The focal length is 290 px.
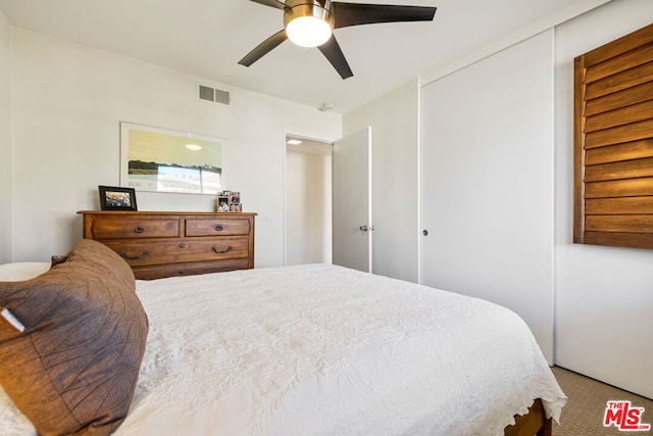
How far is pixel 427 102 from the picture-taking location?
3.03 meters

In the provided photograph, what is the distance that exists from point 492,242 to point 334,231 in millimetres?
1993

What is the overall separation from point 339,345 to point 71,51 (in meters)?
3.23

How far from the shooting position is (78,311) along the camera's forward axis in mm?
594

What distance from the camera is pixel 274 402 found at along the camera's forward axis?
652 millimetres

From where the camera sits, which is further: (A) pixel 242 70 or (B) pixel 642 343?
(A) pixel 242 70

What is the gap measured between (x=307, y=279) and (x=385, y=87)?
256 centimetres

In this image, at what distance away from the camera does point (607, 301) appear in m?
1.91

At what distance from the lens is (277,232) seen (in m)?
3.50

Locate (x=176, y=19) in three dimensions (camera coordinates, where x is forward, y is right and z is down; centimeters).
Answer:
(215, -113, -148)

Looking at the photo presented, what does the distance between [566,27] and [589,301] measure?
6.45 ft

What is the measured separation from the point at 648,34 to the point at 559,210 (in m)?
1.14

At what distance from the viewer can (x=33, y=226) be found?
2273 millimetres

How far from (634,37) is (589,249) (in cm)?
135

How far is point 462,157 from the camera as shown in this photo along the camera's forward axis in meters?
2.71

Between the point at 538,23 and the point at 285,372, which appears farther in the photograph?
the point at 538,23

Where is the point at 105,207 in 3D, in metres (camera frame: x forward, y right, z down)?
(2.38, -1.83, -0.08)

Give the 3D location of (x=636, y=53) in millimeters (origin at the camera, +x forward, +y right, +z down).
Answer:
(1769, 1907, -1012)

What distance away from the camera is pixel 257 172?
3381mm

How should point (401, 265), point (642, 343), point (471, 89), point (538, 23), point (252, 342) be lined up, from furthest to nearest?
point (401, 265), point (471, 89), point (538, 23), point (642, 343), point (252, 342)

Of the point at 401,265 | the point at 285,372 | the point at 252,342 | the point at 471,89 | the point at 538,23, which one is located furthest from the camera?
the point at 401,265

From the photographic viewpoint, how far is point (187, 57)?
2.66 meters

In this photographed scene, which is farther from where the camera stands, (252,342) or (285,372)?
(252,342)
